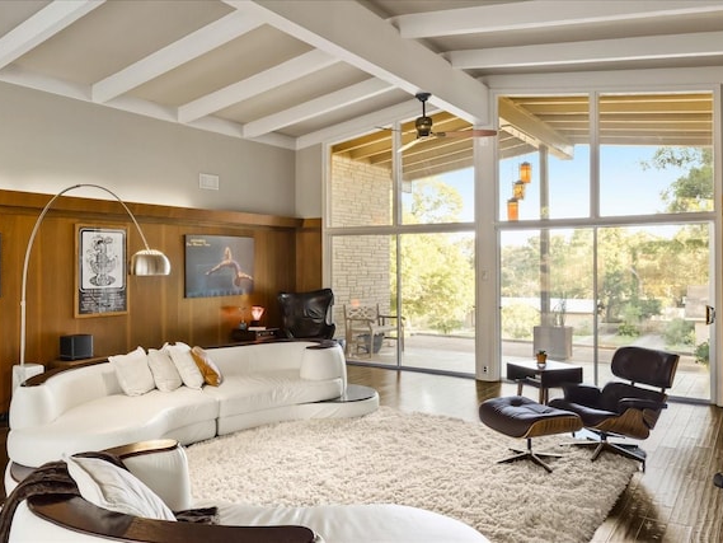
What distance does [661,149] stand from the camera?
674 centimetres

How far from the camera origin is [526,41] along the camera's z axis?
20.3 ft

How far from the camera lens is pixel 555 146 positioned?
291 inches

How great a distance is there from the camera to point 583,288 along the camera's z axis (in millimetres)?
7170

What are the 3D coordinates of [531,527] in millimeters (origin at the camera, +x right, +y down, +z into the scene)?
(978, 1469, 3349)

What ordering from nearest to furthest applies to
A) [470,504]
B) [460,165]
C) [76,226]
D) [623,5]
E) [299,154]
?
[470,504]
[623,5]
[76,226]
[460,165]
[299,154]

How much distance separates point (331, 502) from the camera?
3.68 m

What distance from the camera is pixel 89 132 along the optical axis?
6.66 m

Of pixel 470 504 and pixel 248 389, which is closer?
pixel 470 504

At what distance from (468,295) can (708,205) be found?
3.06 m

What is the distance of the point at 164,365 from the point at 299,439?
135 cm

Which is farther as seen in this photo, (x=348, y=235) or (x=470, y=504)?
(x=348, y=235)

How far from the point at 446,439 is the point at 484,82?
480 centimetres

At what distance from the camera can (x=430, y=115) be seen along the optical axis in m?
8.50

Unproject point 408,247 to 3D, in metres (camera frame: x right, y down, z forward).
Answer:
(0.71, -0.37, 8.80)

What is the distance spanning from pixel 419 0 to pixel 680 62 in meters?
3.25

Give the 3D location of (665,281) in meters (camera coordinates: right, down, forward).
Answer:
(3.48, 0.12, 6.72)

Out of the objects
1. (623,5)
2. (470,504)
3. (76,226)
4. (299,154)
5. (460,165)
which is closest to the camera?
(470,504)

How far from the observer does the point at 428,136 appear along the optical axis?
20.0 feet

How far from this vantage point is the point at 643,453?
4.66 metres

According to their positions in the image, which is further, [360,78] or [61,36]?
[360,78]

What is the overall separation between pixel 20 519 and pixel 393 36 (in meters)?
5.10

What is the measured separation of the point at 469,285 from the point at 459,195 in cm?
128
